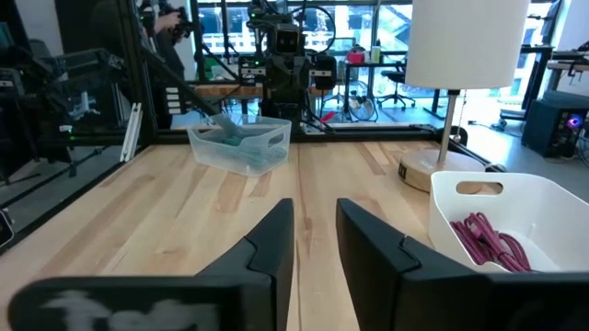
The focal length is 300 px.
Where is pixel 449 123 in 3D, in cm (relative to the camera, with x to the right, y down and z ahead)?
(27.0, -7.1, 51.1)

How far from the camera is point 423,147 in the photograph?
2.325ft

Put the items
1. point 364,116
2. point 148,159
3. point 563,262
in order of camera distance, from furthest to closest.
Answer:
point 364,116 → point 148,159 → point 563,262

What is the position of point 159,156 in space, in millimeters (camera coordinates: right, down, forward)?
(-298, -18, 677)

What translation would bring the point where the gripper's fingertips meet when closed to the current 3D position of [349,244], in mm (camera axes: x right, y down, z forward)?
(8, 7, -11)

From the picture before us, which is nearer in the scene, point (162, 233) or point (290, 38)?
point (162, 233)

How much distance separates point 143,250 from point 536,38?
15.817ft

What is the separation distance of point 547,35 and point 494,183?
449.3 centimetres

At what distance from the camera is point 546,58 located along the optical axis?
11.095 feet

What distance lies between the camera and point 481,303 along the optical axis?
0.041 m

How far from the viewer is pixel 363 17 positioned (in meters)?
4.009

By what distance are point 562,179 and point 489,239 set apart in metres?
2.857

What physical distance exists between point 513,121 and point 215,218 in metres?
4.451

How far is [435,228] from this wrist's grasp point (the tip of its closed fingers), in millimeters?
307

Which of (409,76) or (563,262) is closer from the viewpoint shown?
(563,262)

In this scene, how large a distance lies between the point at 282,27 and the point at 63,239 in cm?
47.0

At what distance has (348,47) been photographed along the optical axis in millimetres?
4139

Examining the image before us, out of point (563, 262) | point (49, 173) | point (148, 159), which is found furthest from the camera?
point (49, 173)

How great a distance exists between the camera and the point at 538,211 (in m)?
0.367

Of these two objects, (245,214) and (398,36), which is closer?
(245,214)

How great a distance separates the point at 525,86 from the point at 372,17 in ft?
6.907

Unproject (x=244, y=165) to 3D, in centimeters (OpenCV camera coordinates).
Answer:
(-9.0, 0.0, 57.3)

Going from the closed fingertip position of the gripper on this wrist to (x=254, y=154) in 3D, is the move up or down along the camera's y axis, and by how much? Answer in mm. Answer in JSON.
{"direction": "up", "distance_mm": 39}

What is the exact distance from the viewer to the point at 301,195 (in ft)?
1.645

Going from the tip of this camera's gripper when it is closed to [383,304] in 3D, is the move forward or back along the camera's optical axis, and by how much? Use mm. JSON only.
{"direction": "back", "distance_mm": 36}

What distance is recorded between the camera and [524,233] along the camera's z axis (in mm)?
381

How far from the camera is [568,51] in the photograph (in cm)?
336.7
